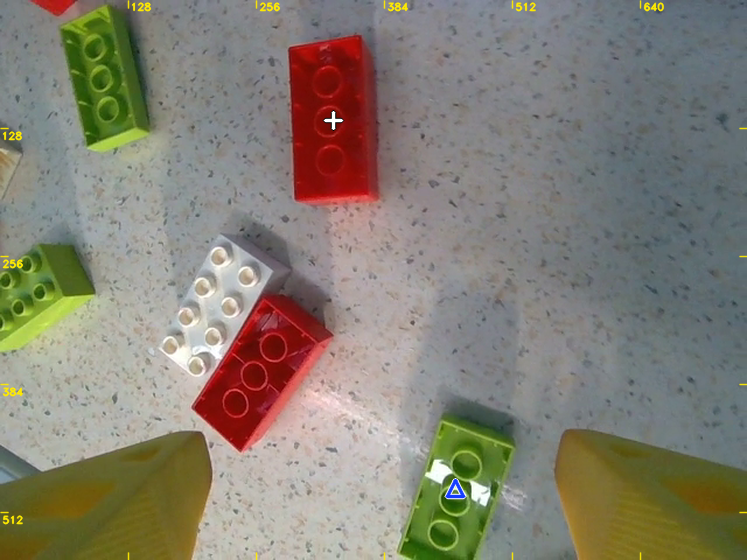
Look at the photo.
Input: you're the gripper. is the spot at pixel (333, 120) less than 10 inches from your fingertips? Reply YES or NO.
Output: YES.
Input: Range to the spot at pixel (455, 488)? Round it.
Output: The camera is separated from the spot at pixel (455, 488) by 7 inches.
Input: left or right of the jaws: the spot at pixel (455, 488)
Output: With respect to the fingers, the spot at pixel (455, 488) is located on the right.
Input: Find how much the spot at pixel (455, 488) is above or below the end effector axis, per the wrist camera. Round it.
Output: In the wrist view, the vertical jog that puts the tool tip in line with the spot at pixel (455, 488) is 3 inches down.
